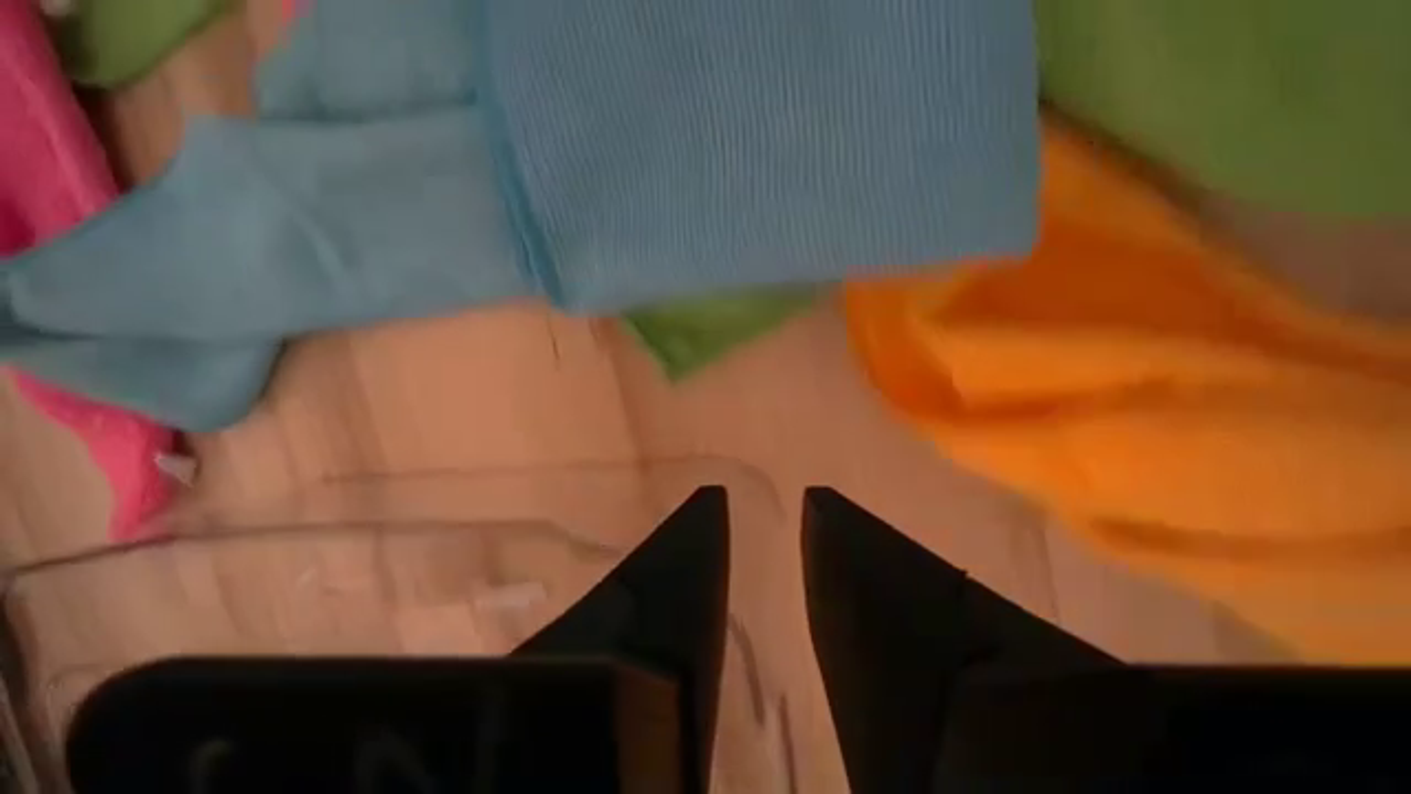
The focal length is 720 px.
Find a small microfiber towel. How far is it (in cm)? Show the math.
Position in the image: (1118, 373)
Edges: (1091, 538), (1249, 268)
Size in the image = √((1249 − 1091)² + (538 − 268)²) = 313 px
Real size ≈ 8.5 cm
Depth = focal length × real size / size in the image = 720 × 8.5 / 313 = 19.6 cm
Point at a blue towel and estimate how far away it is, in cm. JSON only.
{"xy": [605, 155], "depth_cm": 18.6}
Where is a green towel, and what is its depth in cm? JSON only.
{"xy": [1251, 89], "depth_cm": 15.6}
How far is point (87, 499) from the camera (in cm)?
35.2
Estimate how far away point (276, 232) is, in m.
0.266
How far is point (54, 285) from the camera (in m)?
0.291
